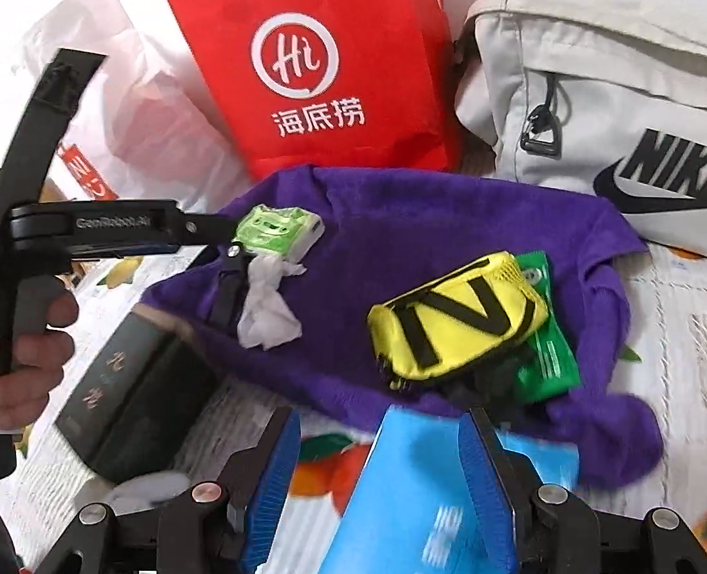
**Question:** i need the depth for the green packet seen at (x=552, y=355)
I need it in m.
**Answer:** 0.199

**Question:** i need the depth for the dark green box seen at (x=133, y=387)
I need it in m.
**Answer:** 0.220

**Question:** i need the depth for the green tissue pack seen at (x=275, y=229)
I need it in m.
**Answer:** 0.346

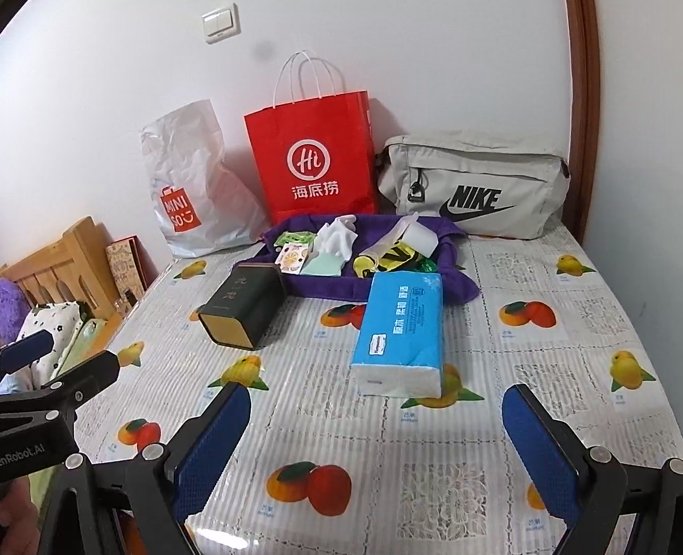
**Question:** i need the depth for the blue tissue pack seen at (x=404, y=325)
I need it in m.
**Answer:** 0.327

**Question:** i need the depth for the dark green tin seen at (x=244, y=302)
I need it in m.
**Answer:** 0.409

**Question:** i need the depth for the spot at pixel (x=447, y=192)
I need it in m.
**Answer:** 0.536

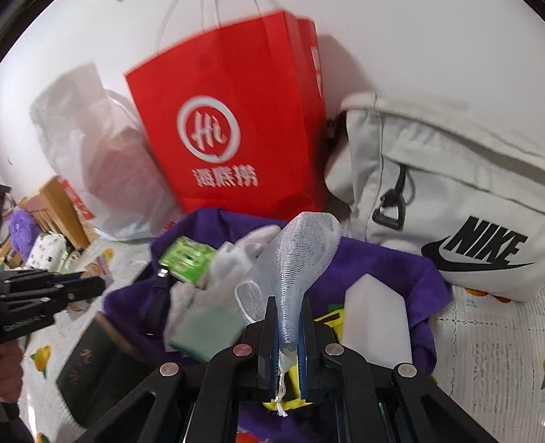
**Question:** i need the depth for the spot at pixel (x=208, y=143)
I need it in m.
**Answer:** 0.268

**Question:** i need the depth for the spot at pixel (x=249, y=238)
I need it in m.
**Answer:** 0.251

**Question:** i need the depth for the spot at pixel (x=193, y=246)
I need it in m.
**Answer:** 0.293

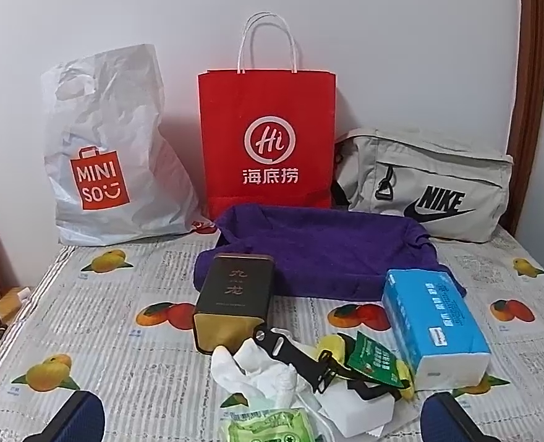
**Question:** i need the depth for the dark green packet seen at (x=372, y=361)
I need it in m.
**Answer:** 0.333

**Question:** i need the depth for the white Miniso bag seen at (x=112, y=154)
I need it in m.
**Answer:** 0.528

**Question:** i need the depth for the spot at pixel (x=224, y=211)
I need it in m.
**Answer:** 0.694

